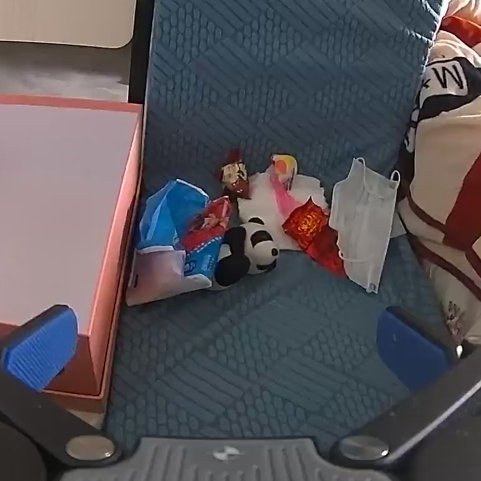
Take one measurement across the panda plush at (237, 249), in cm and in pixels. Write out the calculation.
Actual size ≈ 5.3 cm
Opposite edges: (230, 228), (247, 274)
Apparent size = √((247 - 230)² + (274 - 228)²) = 49 px
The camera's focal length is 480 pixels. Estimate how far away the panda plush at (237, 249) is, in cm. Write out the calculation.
Depth = focal length · actual size / apparent size = 480 · 5.3 / 49 = 51.9 cm
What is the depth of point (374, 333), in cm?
49.6
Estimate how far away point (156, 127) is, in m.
0.581
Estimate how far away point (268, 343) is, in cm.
46.6
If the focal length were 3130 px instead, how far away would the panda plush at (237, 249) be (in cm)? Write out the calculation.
Depth = focal length · actual size / apparent size = 3130 · 5.3 / 49 = 338.6 cm
